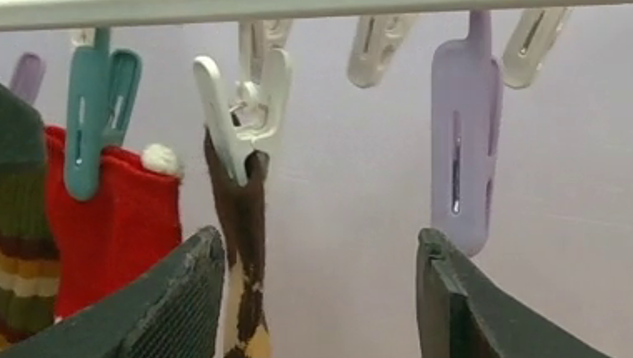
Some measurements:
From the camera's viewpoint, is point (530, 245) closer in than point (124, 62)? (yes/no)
No
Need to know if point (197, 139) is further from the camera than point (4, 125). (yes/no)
Yes
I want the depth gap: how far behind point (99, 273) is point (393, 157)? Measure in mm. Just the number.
361
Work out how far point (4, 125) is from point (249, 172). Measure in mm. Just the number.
70
